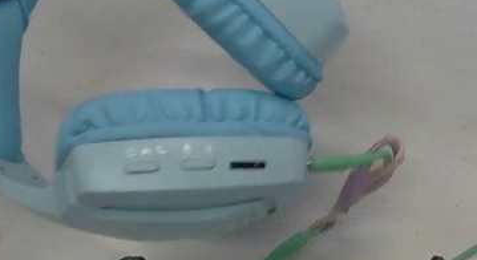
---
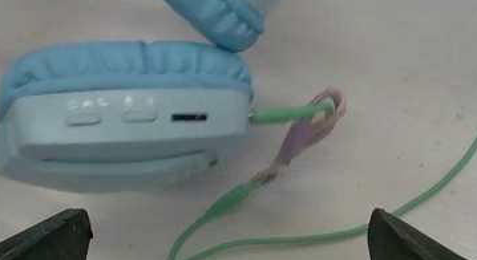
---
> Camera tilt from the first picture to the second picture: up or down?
down
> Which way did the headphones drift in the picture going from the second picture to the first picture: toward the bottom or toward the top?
toward the bottom
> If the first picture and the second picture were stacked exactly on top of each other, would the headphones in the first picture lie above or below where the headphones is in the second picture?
below
